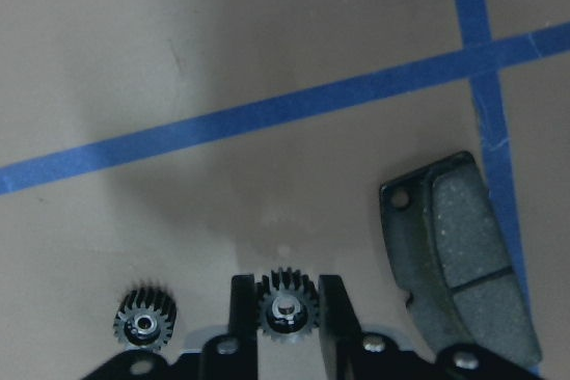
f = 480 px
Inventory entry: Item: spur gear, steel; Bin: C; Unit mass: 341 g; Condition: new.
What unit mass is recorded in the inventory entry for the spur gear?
341 g
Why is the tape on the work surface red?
The tape on the work surface is blue, not red.
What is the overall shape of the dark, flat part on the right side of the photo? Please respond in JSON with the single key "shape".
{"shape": "curved, elongated plate"}
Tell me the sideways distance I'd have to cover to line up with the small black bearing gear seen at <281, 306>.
Left 2 mm
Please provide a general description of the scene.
The photo looks down on a plain, greyish surface crossed by strips of tape. Two toothed metal gears are near the bottom, one of them between the dark fingers of a gripper. A dark, flat part resembling a brake pad lies on the right.
